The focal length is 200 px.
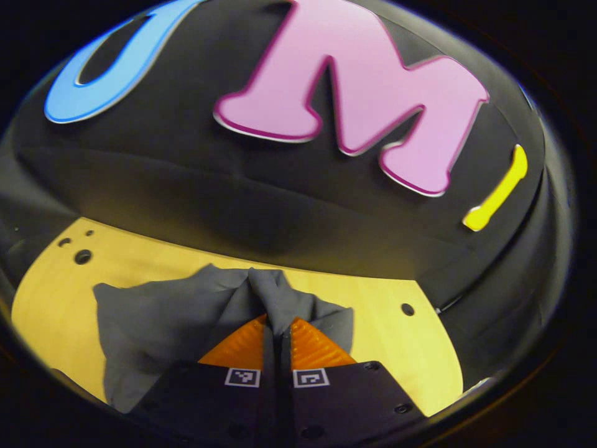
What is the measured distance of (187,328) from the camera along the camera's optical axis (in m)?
0.24

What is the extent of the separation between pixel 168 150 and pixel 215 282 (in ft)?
0.92

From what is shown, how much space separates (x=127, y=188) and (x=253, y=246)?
0.27 meters

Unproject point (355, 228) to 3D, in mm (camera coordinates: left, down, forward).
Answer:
(-102, 8, 346)

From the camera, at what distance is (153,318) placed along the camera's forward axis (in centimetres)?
22.3

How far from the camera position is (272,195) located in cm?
28.7

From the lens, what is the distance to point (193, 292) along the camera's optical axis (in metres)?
0.30

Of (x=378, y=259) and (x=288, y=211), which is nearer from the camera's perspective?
(x=288, y=211)

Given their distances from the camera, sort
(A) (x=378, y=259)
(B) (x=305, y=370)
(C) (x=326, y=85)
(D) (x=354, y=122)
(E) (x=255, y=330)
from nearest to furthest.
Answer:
1. (B) (x=305, y=370)
2. (E) (x=255, y=330)
3. (C) (x=326, y=85)
4. (D) (x=354, y=122)
5. (A) (x=378, y=259)

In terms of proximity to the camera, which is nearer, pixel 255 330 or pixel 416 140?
pixel 255 330

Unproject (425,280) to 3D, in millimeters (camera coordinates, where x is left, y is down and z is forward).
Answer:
(-426, 205, 542)

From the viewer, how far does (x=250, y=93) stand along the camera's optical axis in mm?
184

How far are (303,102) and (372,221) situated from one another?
245 millimetres

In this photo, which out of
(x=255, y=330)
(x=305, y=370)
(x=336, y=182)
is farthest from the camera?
(x=336, y=182)

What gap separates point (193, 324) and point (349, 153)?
374 mm

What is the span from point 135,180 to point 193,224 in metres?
0.14

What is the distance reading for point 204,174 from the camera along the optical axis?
0.25 m

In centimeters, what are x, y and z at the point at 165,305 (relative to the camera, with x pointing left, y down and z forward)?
(21.9, 15.7, 25.3)

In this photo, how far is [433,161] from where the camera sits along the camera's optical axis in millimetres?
265

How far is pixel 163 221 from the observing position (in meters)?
0.31

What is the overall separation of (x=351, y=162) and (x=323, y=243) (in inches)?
7.12

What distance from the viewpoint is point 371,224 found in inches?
13.51

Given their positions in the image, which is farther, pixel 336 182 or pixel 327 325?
pixel 327 325
